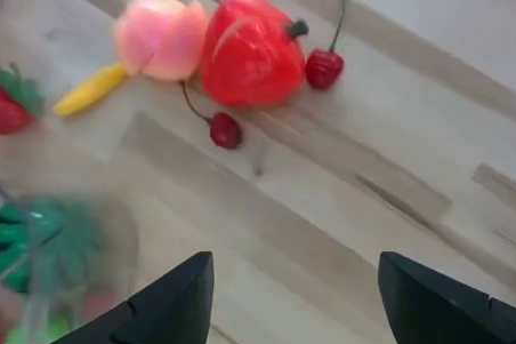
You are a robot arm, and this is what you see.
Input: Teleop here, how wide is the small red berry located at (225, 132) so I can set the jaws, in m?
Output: About 0.019 meters
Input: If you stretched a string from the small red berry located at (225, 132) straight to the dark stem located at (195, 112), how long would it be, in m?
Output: About 0.026 meters
